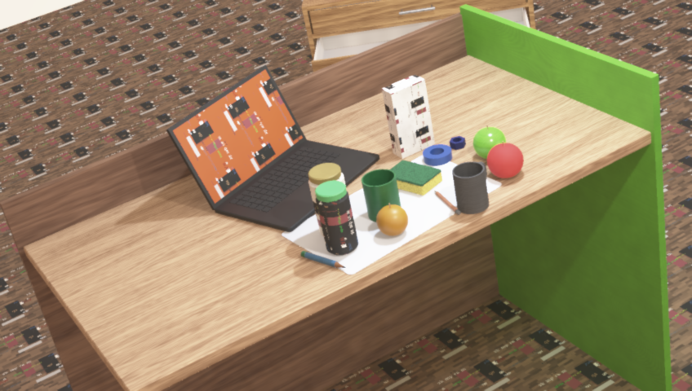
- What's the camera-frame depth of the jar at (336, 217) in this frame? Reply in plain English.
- About 2.2 metres.
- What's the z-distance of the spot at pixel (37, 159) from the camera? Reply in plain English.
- Estimated at 4.7 metres.
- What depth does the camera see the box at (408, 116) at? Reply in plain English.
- Approximately 2.5 metres.
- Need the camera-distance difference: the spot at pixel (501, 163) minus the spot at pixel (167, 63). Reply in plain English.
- Something like -3.1 metres.
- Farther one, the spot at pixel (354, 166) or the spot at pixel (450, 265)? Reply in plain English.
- My answer is the spot at pixel (450, 265).
